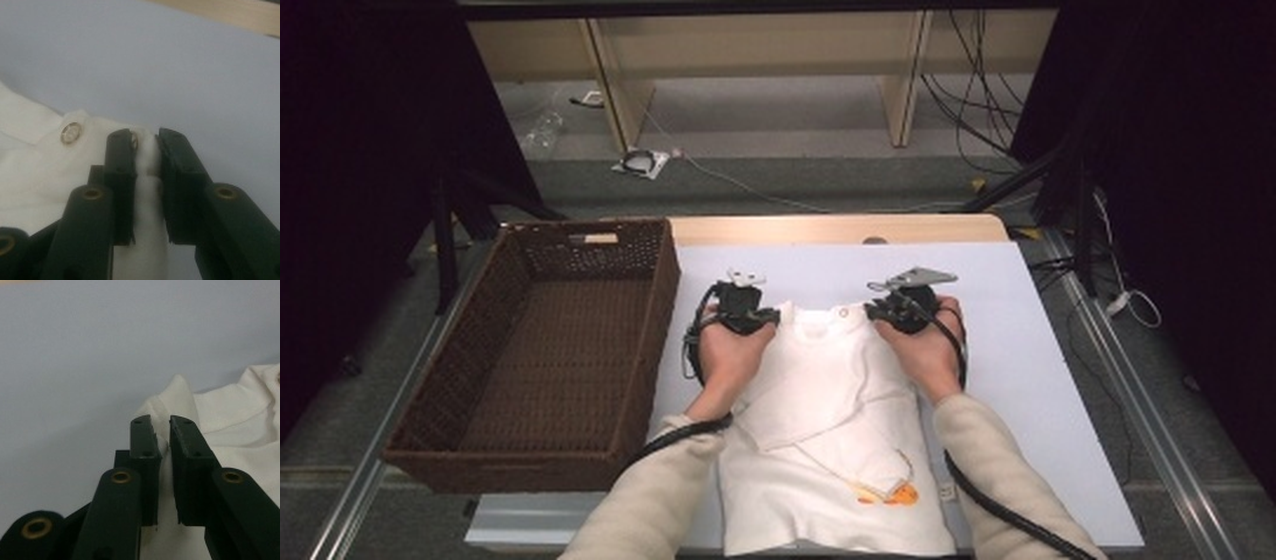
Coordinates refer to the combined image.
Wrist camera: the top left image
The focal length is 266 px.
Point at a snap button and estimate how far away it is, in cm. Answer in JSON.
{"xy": [71, 134], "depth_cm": 13.2}
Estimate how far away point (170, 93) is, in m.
0.19
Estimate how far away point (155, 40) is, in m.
0.22
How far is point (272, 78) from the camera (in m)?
0.19
